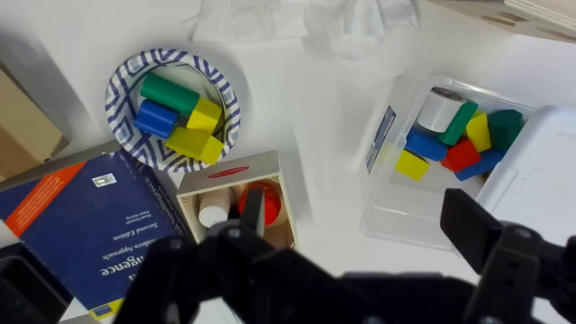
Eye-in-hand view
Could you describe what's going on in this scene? A white tabletop is seen from above, with colorful blocks in a patterned bowl and more in a clear plastic container. A dark blue book, a small open wooden box and some crumpled white material are also around. Black gripper parts reach in from the bottom of the view.
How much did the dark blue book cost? Can't tell from the photo.
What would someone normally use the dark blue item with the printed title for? Reading and studying.
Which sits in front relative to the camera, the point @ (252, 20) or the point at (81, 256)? the point @ (252, 20)
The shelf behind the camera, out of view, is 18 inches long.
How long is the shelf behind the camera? The shelf behind the camera is 18 inches long.
